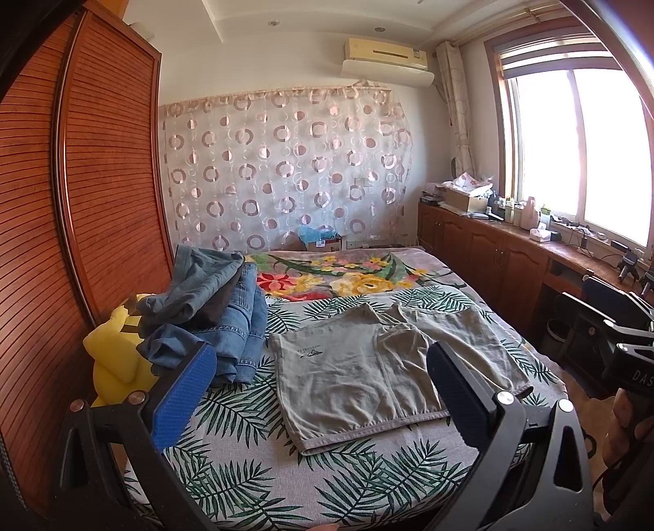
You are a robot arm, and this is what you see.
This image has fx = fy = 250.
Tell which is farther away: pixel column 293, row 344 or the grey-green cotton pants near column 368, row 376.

pixel column 293, row 344

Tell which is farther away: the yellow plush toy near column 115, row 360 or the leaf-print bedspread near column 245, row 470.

the yellow plush toy

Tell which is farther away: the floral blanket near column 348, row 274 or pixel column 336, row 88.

pixel column 336, row 88

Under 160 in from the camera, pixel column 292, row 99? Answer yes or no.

yes

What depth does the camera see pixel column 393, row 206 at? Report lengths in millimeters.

about 2232 mm

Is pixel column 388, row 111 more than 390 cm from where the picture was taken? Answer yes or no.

no

